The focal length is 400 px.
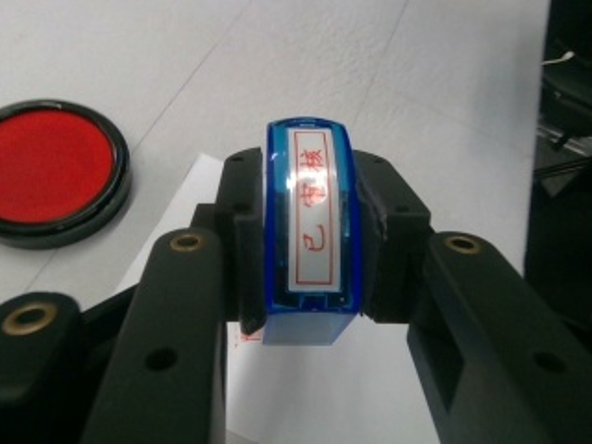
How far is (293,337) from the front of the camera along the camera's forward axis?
0.366ft

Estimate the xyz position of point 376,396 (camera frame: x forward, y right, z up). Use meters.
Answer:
(0.163, 0.032, -0.070)

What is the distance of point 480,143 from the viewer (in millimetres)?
243

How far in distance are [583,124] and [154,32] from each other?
0.781 m

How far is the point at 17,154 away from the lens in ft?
0.528

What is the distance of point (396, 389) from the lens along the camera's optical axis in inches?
6.54

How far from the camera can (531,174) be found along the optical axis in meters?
0.242

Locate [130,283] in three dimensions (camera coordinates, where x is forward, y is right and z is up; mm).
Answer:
(160, -67, -25)

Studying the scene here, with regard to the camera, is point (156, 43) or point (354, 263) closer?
point (354, 263)

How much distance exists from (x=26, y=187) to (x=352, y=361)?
150 millimetres

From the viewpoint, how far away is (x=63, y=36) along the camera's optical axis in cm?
20.8

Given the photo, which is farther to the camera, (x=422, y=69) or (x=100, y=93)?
(x=422, y=69)

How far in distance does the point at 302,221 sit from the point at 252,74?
0.158 meters

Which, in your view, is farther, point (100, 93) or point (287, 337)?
point (100, 93)

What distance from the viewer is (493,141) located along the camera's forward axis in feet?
0.808

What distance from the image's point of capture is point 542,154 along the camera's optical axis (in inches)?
45.64

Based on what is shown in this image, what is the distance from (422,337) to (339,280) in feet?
0.072

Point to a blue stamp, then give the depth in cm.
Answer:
(311, 232), 9.4 cm
